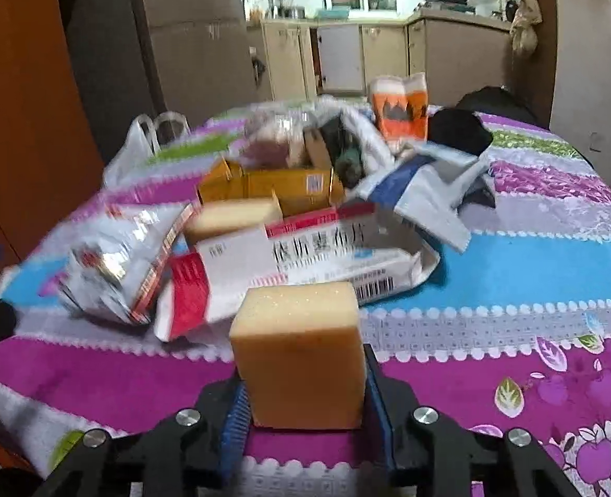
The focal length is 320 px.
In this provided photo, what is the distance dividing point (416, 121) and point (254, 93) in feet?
3.952

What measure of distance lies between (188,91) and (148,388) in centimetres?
96.8

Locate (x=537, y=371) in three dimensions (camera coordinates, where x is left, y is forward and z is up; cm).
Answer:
(-10.5, 10.7, -5.2)

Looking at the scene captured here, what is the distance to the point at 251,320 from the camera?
0.313ft

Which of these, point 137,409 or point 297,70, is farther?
point 297,70

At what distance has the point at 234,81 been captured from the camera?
1.090 m

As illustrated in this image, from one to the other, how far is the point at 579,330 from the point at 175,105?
0.999m

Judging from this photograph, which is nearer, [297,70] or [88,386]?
[88,386]

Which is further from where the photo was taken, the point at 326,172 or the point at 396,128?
the point at 396,128

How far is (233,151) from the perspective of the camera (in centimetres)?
35.1

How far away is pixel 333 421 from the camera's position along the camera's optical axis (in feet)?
0.324

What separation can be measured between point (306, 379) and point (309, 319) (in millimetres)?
18

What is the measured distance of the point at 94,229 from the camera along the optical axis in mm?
156

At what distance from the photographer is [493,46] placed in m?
1.139

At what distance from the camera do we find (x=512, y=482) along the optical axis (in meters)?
0.045

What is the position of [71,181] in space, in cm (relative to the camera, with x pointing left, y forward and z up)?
(68.0, 73.8, 21.5)

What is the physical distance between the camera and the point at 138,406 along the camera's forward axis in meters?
0.119

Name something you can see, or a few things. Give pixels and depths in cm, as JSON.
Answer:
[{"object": "orange paper cup", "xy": [399, 110], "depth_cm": 25.0}, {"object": "yellow sponge block", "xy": [298, 353], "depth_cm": 8.7}, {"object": "yellow box", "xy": [273, 182], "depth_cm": 20.5}, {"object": "striped tablecloth", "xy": [540, 268], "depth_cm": 15.5}, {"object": "crinkled foil packet", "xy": [118, 265], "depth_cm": 14.5}, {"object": "red-and-white carton", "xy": [305, 259], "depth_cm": 17.0}]
